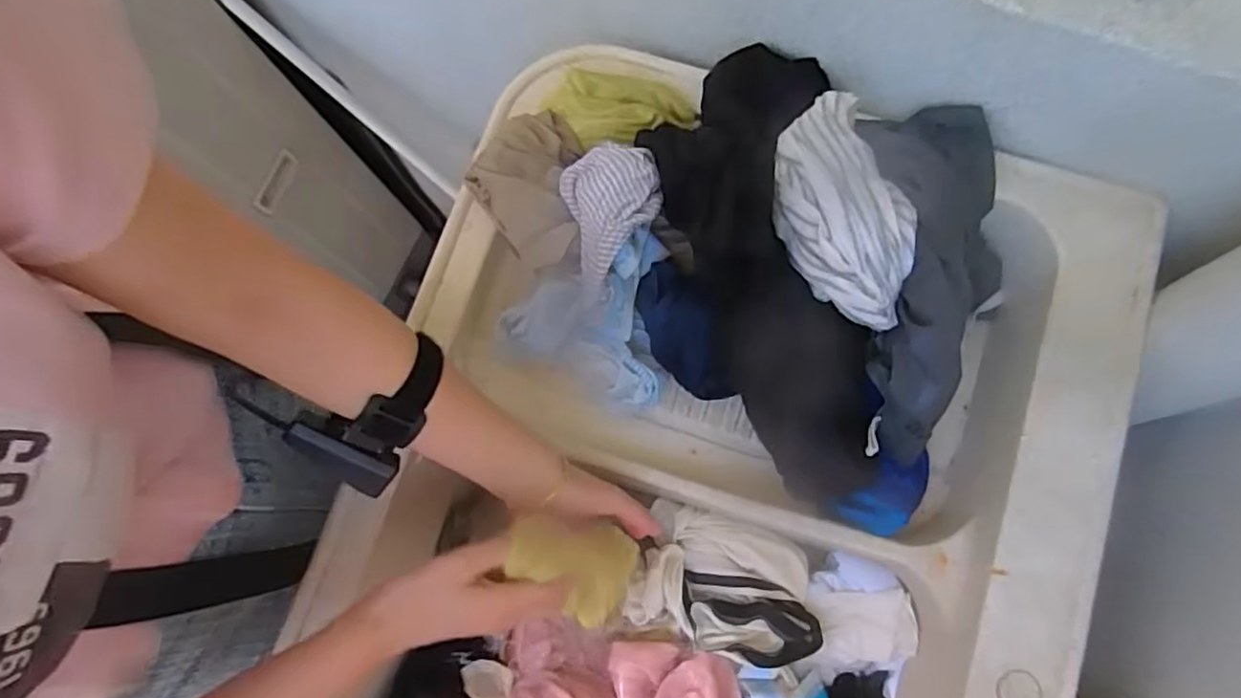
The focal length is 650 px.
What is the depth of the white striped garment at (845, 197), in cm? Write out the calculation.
Endpoints: (792, 122), (897, 324)
Real span ≈ 18.3 cm
Apparent span = sqrt((897 - 792)^2 + (324 - 122)^2) = 228 px
Distance = focal length * real span / apparent span = 650 * 18.3 / 228 = 52.2 cm
